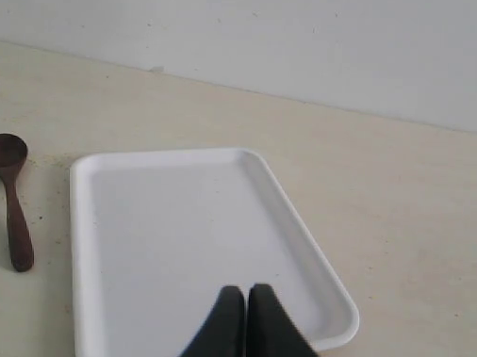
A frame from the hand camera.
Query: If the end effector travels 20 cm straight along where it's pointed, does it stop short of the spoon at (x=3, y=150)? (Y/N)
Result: Y
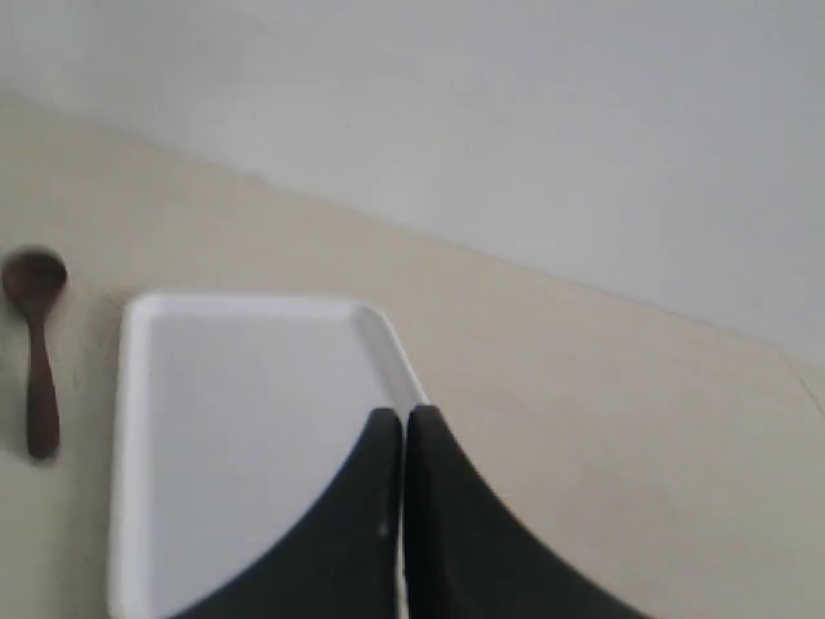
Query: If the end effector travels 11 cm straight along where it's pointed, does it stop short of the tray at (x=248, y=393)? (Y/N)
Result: Y
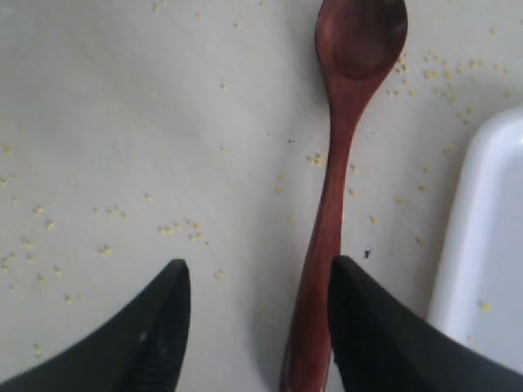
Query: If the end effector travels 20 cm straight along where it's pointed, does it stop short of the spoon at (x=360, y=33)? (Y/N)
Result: N
